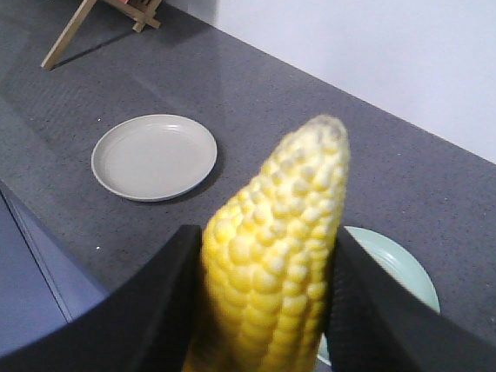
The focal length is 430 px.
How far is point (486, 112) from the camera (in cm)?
75.0
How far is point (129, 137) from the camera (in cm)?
76.6
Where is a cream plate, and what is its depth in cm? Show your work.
Position in the image: (152, 158)
Edges: (91, 158), (215, 158)
Apparent size = 215 - 91 = 124 px
Physical size ~ 19.9 cm
Distance = focal length * physical size / apparent size = 430 * 19.9 / 124 = 69.0 cm
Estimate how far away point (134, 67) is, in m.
0.948
